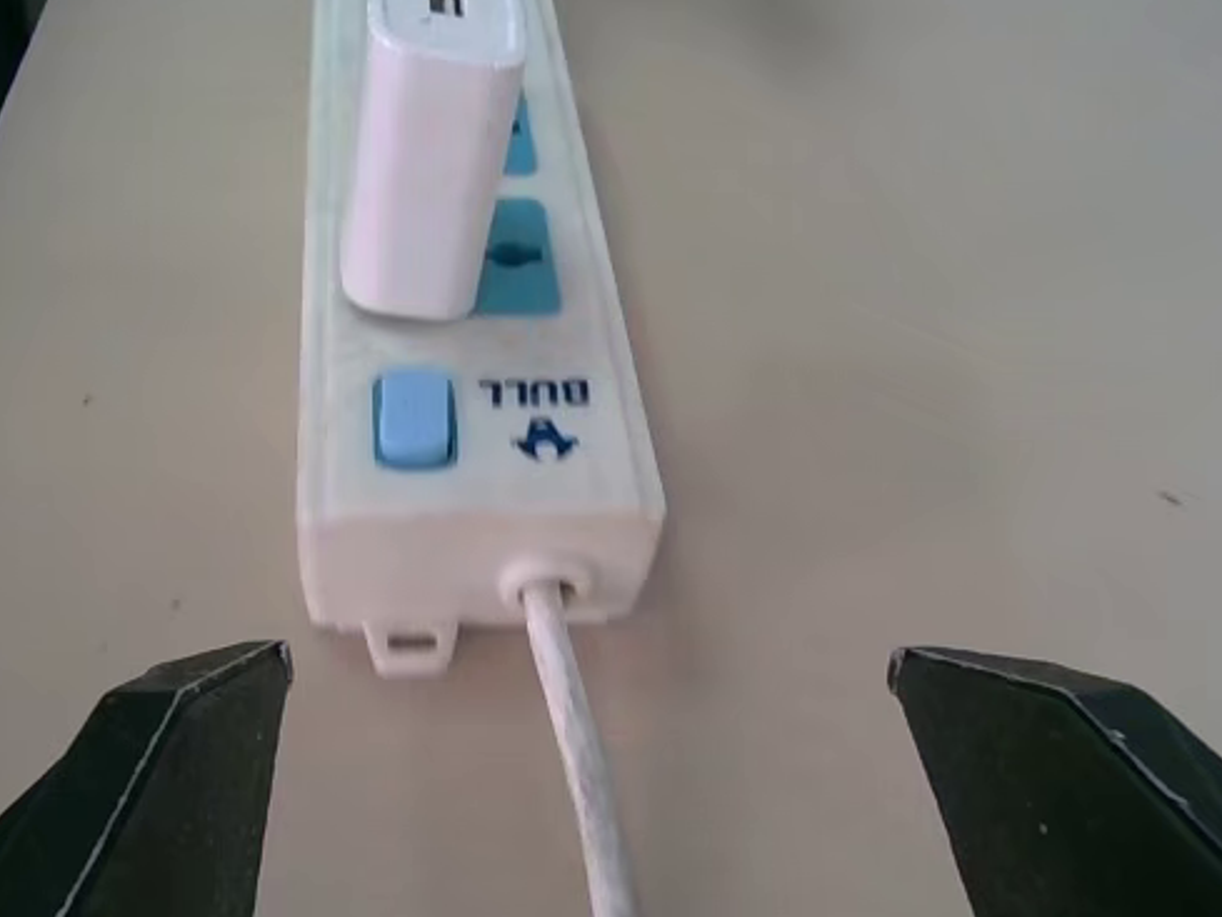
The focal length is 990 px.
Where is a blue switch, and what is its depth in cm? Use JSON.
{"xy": [411, 418], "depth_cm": 15.4}
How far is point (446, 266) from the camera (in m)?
0.162
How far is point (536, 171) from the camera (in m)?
0.199
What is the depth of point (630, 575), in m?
0.160
